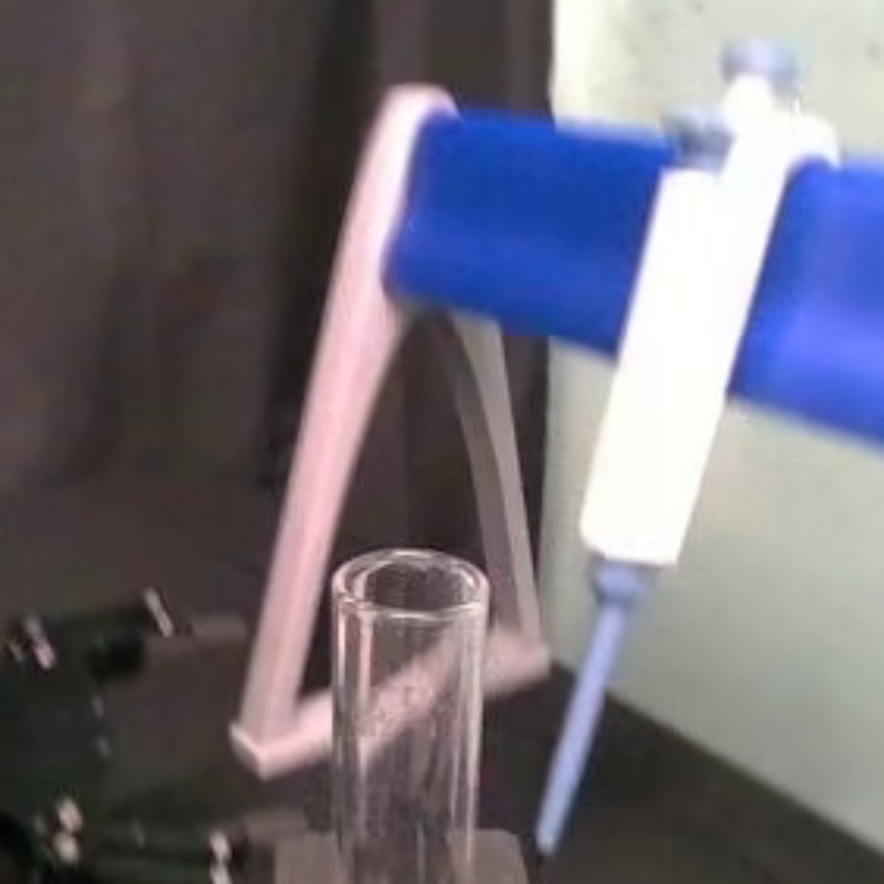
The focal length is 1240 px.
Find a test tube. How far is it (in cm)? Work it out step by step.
Position in the image: (418, 650)
Opposite edges: (336, 836), (471, 836)
Size in pixels = 471 - 336 = 135 px
True size ≈ 1.5 cm
Depth = focal length × true size / size in pixels = 1240 × 1.5 / 135 = 13.8 cm
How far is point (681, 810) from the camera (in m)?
0.500
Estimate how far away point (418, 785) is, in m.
0.135
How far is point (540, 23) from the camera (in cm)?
82.5
